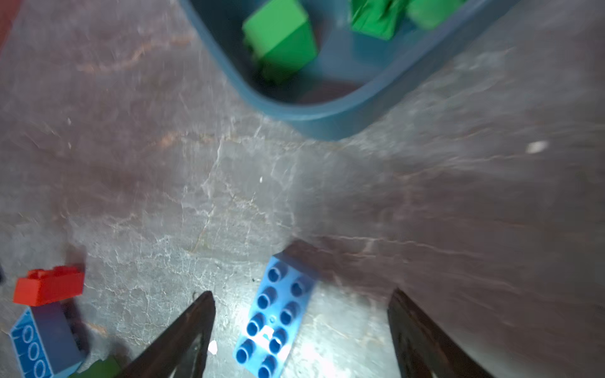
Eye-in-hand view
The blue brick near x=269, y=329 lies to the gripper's left.
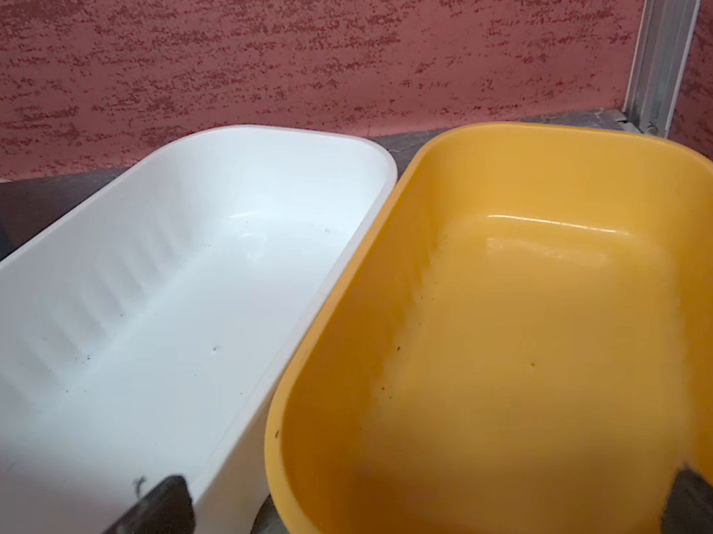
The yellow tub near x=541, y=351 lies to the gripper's right.
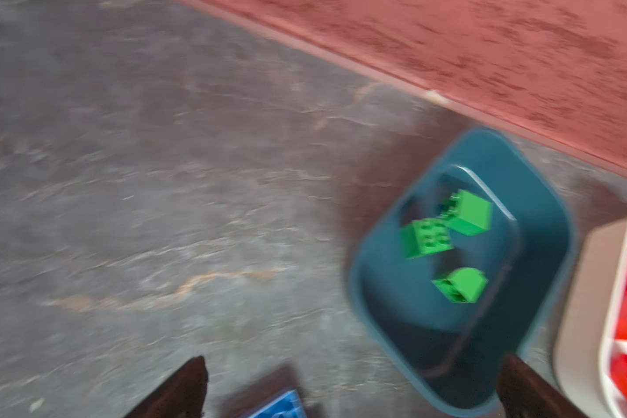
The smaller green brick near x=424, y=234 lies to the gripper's right.
